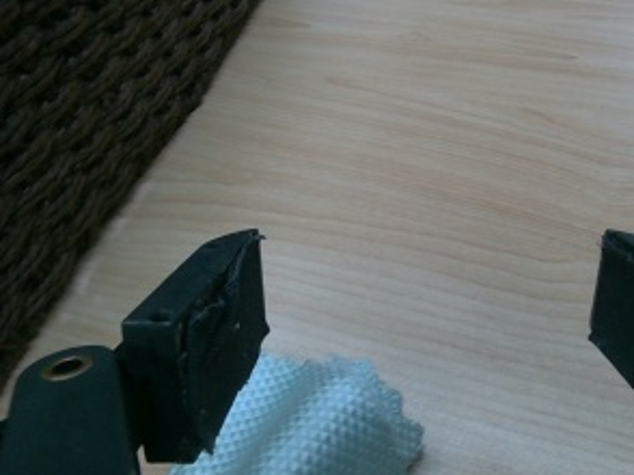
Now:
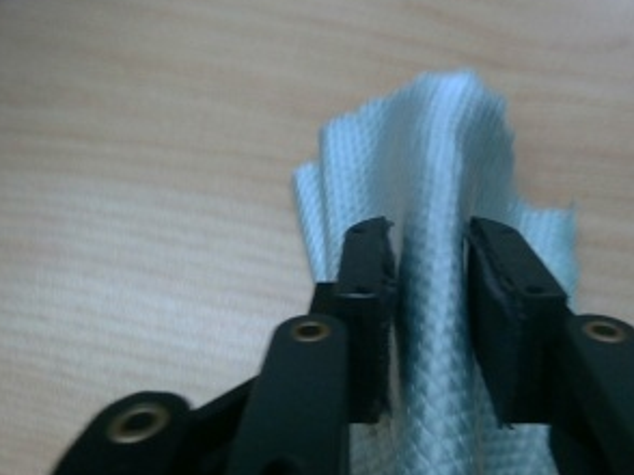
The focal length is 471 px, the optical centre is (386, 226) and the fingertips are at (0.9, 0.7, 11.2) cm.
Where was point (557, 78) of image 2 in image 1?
out of view
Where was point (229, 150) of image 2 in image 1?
[395, 225]
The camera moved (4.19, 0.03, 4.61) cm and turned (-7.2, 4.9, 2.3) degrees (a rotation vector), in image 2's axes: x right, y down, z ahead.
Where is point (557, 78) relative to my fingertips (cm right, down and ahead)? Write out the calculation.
Same point in image 1: out of view, so can't triangulate
Depth by eye ≈ 19.0 cm
Right of the camera = (x - centre x) × depth / focal length = (557 - 386) × 19.0 / 471 = 6.9 cm
Down from the camera = (y - centre y) × depth / focal length = (78 - 226) × 19.0 / 471 = -6.0 cm
Offset = (right, down, depth) - fingertips = (6.9, -6.0, 19.0) - (0.9, 0.7, 11.2) = (6.0, -6.7, 7.8) cm
If I closed now, would that point be between the fingertips? no
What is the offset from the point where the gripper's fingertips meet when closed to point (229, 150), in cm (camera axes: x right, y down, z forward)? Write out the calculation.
Same point in image 1: (395, 225)
Lens distortion: small
Corrected for the turn = (395, 225) rotated by (7.2, -4.9, -2.3) degrees = (353, 166)
Disparity in x = 353 - 229 = 124 px
Pixels from centre = 353 - 386 = -33 px
Depth = (focal length × move right - pixels from centre × move ahead) / disparity = (471 × 4.19 - (-33) × 4.61) / 124 = (1973.49 - (-152.13)) / 124 = 2125.62 / 124 = 17.1 cm
Right of the camera = (x - centre x) × depth / focal length = (229 - 386) × 17.1 / 471 = -5.7 cm
Down from the camera = (y - centre y) × depth / focal length = (150 - 226) × 17.1 / 471 = -2.8 cm
Offset = (right, down, depth) - fingertips = (-5.7, -2.8, 17.1) - (0.9, 0.7, 11.2) = (-6.6, -3.5, 5.9) cm
If I closed now, would that point be between the fingertips? no
